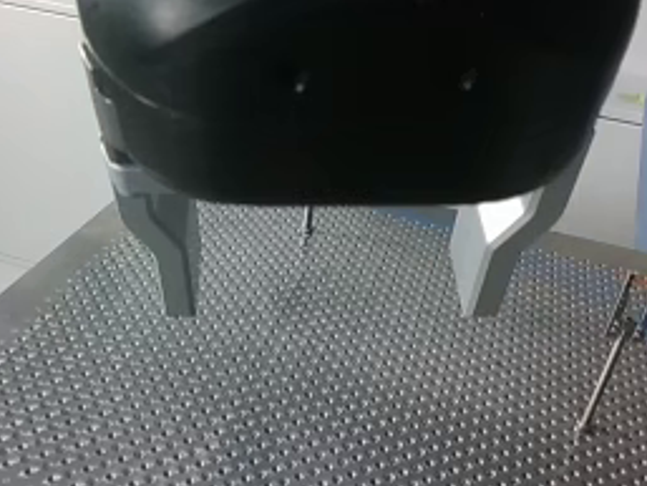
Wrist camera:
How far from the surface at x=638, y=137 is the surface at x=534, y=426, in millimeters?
About 860 millimeters, straight-line.
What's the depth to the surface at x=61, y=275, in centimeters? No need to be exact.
82 centimeters or so.
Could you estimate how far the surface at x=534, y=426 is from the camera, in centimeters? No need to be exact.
It's 72 centimeters away.
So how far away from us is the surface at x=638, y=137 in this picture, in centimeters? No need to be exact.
Somewhere near 141 centimeters.
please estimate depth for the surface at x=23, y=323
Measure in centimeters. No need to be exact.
Around 74 centimeters.
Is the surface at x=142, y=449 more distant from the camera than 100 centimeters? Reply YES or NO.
NO.
